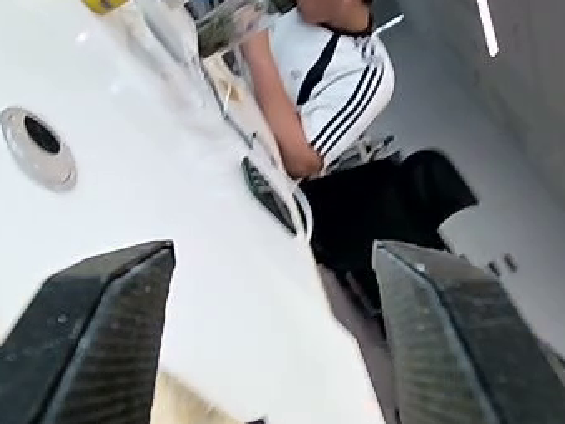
> Work out whether pixel x=215, y=140 or pixel x=27, y=138 is the more distant one.
pixel x=215, y=140
> how far away is pixel x=299, y=288 from the camera in this shot
(Unit: millimeters) Number only.
711
> Does pixel x=205, y=93 sit beyond the 300mm mark from the camera?
yes
